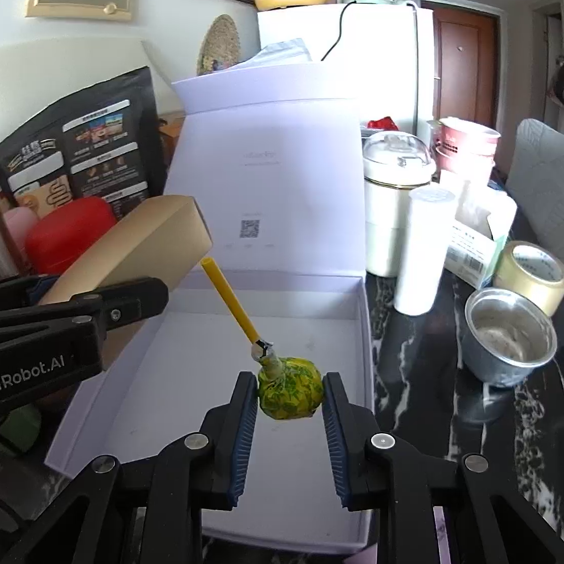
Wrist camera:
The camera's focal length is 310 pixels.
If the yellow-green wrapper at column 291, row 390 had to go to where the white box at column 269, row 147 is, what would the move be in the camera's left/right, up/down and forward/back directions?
left: 23 mm, then up: 197 mm, then forward: 209 mm
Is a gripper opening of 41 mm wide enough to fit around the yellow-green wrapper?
yes
